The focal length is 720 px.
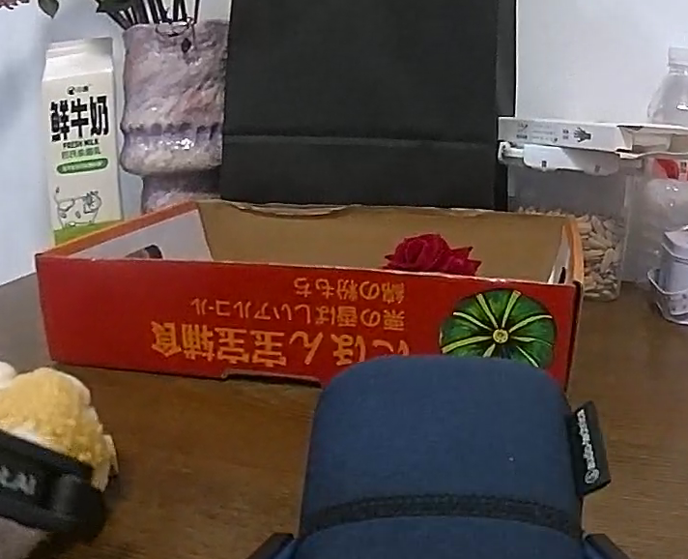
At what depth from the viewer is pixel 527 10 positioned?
642mm

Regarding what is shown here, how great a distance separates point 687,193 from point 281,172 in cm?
36.0

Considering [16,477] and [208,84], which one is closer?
[16,477]

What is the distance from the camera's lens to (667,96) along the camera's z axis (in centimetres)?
58.8

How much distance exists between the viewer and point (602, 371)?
1.370 feet

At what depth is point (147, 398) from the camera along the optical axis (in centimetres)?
39.1

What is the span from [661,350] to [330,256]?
0.286 metres

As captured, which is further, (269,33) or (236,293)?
(269,33)

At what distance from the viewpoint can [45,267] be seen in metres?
0.427

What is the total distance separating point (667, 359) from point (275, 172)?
0.375m

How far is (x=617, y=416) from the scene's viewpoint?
35.5 centimetres

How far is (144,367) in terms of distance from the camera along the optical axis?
16.74 inches

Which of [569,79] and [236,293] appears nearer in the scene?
[236,293]

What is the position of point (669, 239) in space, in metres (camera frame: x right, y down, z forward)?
(0.256, -0.037, 0.530)

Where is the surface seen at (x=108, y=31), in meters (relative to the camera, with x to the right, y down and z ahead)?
(-0.292, -0.308, 0.814)

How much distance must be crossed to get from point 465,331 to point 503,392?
0.208 meters

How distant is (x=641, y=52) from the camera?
0.611 meters
